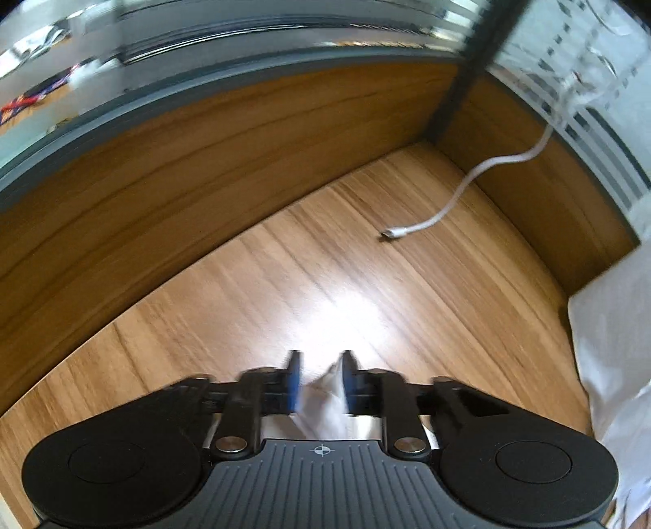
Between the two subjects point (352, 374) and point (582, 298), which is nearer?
point (352, 374)

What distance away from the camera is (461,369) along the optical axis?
9.13 inches

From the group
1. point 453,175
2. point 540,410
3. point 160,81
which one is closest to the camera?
point 160,81

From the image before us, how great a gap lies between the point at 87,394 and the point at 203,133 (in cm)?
17.8

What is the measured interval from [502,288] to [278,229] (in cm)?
22.9

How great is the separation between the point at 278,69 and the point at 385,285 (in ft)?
0.58

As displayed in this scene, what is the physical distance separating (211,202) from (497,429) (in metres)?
0.18

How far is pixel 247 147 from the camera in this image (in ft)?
0.53

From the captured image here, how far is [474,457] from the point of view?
53 mm

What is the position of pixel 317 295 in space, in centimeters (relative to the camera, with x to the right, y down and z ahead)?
(-0.6, 1.1, 22.5)

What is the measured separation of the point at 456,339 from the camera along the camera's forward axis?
0.794 ft

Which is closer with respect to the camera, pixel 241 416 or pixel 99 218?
pixel 241 416

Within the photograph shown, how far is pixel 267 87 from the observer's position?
131 mm

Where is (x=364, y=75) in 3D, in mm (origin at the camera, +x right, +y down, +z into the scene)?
(26, -136, 173)

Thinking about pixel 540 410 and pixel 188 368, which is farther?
pixel 540 410

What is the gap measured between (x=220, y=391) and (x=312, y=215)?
0.19 meters

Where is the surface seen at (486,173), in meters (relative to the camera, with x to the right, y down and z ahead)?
(0.196, -0.129, 0.324)

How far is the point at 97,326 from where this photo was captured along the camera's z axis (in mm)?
170

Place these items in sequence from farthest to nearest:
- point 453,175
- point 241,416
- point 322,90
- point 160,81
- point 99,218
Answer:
point 453,175 → point 322,90 → point 99,218 → point 160,81 → point 241,416

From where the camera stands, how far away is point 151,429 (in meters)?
0.06

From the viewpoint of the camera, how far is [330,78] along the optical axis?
156mm

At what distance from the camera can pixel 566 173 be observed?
9.72 inches

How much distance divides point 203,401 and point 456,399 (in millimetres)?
73
